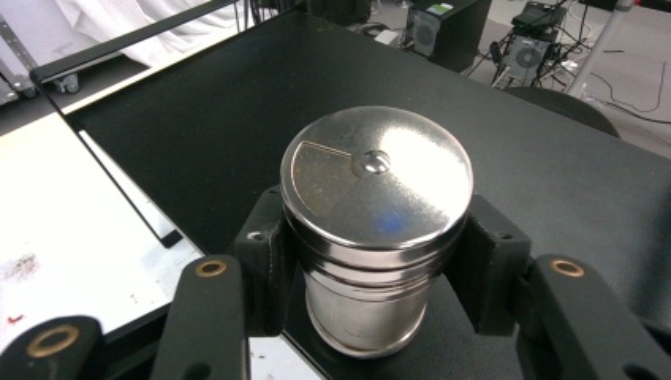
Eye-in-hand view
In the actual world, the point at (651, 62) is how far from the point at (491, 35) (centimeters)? 79.4
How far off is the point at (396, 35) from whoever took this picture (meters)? 1.945
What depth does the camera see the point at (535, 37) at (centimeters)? 127.7
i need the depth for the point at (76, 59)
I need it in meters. 0.205
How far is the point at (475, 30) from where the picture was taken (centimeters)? 158.8
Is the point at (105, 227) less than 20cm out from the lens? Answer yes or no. no
